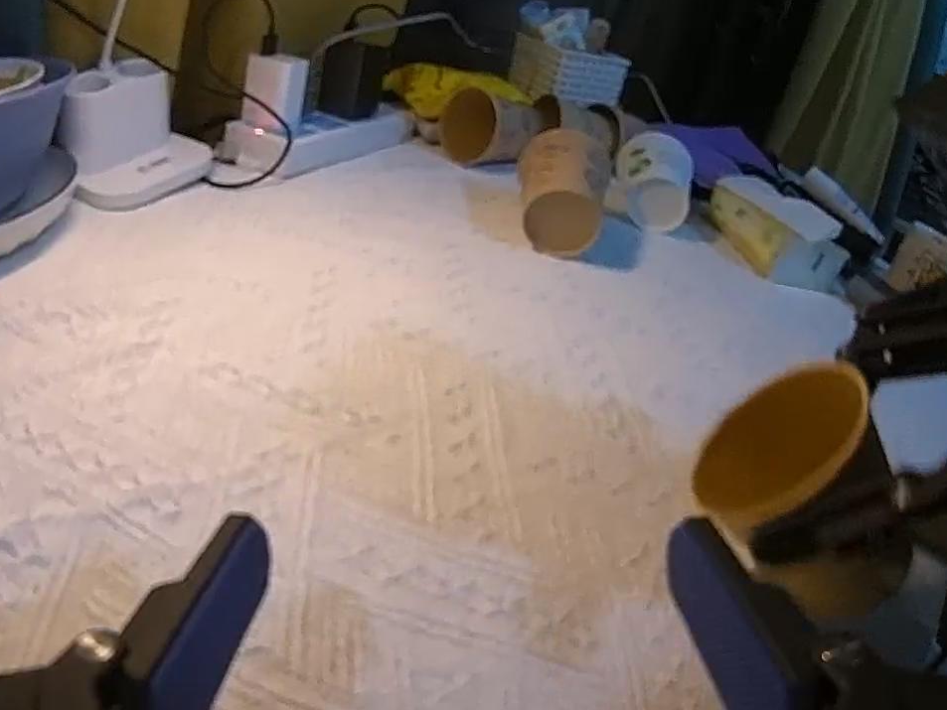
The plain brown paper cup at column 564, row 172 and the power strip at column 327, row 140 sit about 19 cm from each other.
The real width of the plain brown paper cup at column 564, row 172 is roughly 6 cm.
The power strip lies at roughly 44 cm from the camera.
